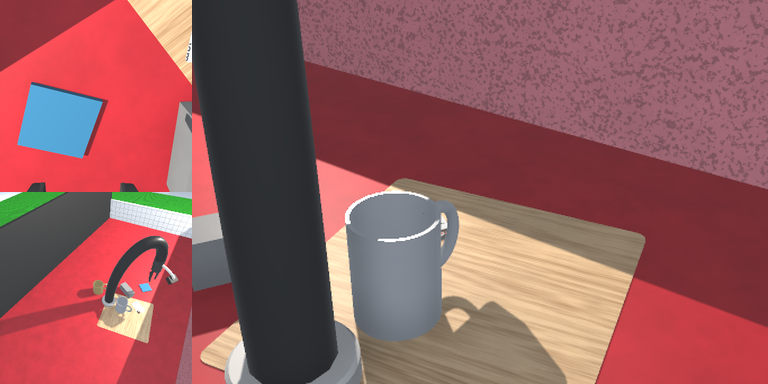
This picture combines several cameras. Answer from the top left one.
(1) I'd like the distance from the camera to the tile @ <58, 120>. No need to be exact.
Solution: approx. 25 centimetres
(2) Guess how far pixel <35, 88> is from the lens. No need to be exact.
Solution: approx. 24 centimetres
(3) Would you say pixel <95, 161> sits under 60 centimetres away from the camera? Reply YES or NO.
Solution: YES
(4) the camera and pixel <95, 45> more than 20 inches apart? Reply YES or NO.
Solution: NO
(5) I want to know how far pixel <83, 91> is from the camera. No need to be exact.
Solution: approx. 25 centimetres
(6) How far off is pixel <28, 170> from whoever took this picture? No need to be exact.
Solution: approx. 28 centimetres
